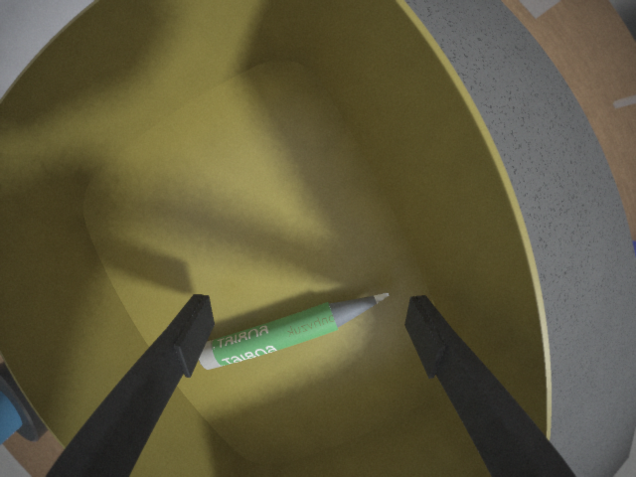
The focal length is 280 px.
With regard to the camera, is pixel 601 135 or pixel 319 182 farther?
pixel 601 135

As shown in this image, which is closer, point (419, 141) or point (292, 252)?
point (419, 141)

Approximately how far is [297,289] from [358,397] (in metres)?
0.078

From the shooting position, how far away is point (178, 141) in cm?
12.7

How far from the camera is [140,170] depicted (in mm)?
127

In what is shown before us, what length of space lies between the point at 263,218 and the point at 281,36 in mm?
89

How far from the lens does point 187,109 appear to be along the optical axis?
0.126 metres

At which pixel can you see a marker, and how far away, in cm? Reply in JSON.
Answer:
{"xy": [283, 332], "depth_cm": 12.5}

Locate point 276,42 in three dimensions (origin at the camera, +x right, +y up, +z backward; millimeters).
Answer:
(-20, 93, -109)

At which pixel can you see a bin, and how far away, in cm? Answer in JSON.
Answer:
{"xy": [266, 223], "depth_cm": 13.4}

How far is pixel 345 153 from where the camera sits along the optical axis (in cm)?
13.3

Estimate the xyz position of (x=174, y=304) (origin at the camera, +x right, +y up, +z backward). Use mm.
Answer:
(-78, -36, -135)

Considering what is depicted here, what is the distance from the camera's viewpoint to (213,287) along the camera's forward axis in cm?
13.5

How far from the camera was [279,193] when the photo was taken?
0.133 meters

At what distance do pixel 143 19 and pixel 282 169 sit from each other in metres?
0.092

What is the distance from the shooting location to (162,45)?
7.4cm

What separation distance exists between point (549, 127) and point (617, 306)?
21.8cm

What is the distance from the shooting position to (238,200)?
0.132 metres

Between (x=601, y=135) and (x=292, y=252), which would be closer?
(x=292, y=252)
